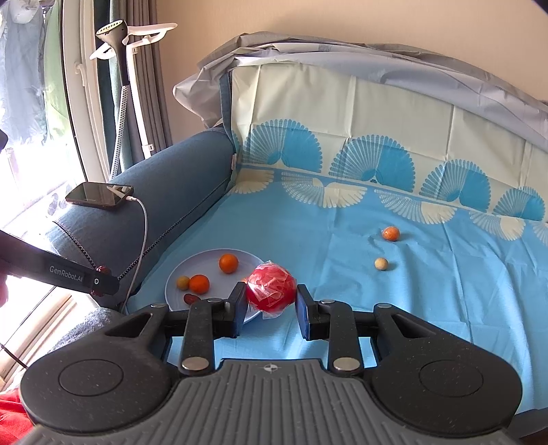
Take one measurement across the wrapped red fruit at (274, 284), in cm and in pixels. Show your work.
True span ≈ 2.6 cm
Edges: (252, 306), (288, 271)
Apparent span = √((288 − 252)² + (306 − 271)²) = 50 px
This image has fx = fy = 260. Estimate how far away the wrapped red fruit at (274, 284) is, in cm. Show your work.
Depth = focal length × true span / apparent span = 260 × 2.6 / 50 = 13.5 cm
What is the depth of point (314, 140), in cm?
76.3
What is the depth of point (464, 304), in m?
0.396
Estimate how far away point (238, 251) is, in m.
0.524
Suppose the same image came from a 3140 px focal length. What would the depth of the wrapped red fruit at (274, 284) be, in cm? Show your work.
Depth = focal length × true span / apparent span = 3140 × 2.6 / 50 = 163.3 cm
